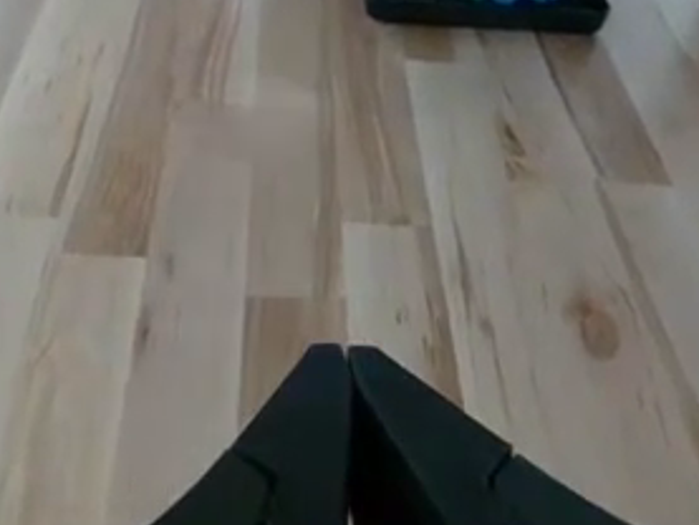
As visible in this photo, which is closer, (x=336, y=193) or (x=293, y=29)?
(x=336, y=193)

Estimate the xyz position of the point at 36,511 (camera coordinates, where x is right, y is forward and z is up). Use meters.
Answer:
(-0.107, 0.269, -0.085)

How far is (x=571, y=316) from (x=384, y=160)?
0.124m

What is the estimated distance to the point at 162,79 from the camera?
1.475 feet

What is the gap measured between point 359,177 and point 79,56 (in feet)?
0.593

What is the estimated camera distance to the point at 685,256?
15.97 inches

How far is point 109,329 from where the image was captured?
326mm

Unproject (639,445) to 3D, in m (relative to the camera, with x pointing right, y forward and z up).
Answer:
(0.110, 0.326, -0.070)

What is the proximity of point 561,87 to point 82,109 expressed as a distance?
27.6 cm

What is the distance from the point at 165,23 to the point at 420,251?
227 mm

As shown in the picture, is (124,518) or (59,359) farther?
(59,359)

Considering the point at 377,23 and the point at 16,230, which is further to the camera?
the point at 377,23

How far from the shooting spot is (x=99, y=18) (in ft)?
1.588

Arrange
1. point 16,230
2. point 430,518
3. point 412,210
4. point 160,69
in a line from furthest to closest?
point 160,69, point 412,210, point 16,230, point 430,518

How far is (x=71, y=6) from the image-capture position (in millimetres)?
492

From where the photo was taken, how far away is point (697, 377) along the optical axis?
0.355 m

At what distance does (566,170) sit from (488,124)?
5.0cm

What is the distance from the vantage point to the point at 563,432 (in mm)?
325

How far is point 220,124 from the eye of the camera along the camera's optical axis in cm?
42.9

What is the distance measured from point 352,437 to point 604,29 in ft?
1.705

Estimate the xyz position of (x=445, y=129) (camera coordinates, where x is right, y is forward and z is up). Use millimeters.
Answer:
(51, 451, 72)

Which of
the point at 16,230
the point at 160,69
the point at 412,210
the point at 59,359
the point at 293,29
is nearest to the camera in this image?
the point at 59,359

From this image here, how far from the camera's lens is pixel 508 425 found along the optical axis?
324 mm
